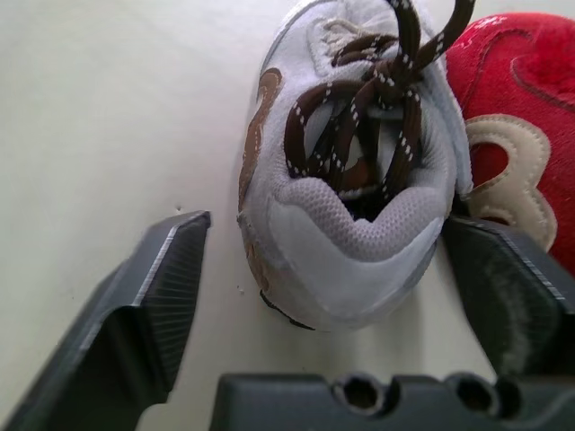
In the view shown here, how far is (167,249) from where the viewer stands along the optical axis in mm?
72

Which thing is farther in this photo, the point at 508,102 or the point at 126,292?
the point at 508,102

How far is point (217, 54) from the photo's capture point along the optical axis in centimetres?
14.7

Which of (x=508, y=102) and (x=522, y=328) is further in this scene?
(x=508, y=102)

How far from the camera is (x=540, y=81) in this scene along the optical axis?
0.103 metres

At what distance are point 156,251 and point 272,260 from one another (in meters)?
0.026

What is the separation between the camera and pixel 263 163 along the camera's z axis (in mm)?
84

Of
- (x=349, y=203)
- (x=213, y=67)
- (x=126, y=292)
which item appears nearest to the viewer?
(x=126, y=292)

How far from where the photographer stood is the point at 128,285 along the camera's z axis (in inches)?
2.50

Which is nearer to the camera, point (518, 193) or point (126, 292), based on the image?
point (126, 292)

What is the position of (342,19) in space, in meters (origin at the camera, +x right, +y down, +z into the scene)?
(0.016, -0.060, 0.107)

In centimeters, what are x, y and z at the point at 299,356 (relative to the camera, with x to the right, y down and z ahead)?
(0.3, 4.2, 10.3)

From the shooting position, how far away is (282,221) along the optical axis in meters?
0.074

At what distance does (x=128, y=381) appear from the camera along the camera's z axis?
0.063 meters

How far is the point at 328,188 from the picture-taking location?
0.071 metres

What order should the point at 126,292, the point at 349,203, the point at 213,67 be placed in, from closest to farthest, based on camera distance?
1. the point at 126,292
2. the point at 349,203
3. the point at 213,67

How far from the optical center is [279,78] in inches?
4.13

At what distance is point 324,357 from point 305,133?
0.066 meters

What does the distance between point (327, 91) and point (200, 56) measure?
0.284 feet

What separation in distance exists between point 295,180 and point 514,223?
0.068 m

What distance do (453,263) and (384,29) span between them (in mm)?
68

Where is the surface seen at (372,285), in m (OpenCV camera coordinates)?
(0.018, 0.015, 0.074)
